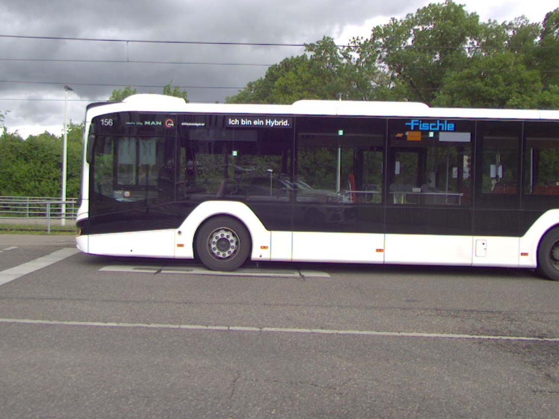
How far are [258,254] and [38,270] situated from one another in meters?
3.69

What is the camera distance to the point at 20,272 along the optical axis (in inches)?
305

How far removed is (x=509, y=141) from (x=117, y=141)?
8.20 metres

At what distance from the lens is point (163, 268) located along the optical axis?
8.61 metres

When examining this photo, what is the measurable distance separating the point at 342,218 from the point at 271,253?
1385 millimetres

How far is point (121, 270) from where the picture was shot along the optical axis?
8.39 meters

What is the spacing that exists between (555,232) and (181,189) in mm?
7005

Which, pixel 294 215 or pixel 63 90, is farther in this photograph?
pixel 63 90

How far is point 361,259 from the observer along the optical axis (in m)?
8.91

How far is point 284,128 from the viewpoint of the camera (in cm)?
869

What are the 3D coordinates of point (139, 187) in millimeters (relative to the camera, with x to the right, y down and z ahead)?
(-2470, -370, 8542)

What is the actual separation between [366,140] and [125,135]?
513 centimetres

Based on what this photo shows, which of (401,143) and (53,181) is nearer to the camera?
(401,143)

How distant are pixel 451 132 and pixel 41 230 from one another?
11714 mm

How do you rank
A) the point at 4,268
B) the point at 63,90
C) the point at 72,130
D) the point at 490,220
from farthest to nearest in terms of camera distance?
the point at 72,130
the point at 63,90
the point at 490,220
the point at 4,268

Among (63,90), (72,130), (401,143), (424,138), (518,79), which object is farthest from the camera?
(72,130)

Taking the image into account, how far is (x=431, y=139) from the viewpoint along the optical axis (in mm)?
10771

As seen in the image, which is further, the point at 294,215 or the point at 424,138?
the point at 424,138

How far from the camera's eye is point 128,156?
8.72 m

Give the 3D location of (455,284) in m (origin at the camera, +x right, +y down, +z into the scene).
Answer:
(2.76, 1.14, 8.21)

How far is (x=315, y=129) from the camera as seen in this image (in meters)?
8.77

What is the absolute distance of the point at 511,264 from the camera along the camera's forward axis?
30.3 ft

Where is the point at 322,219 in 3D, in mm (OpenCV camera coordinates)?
(737, 162, 8824)
